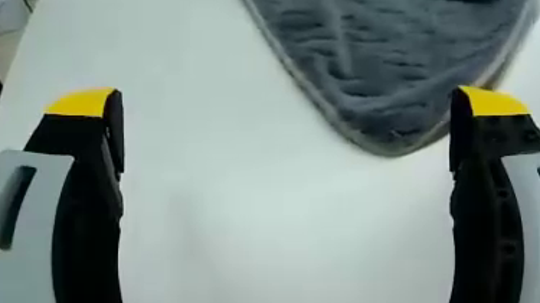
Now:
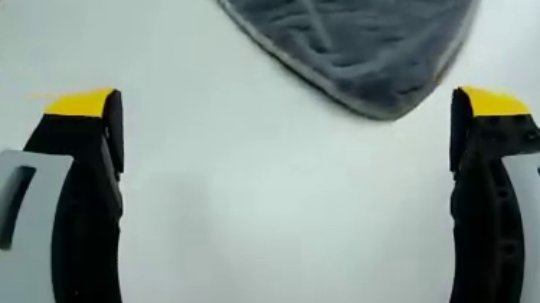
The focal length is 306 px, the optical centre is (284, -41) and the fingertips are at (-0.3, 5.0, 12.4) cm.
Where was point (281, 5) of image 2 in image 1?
[311, 27]
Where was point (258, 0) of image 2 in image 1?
[290, 20]
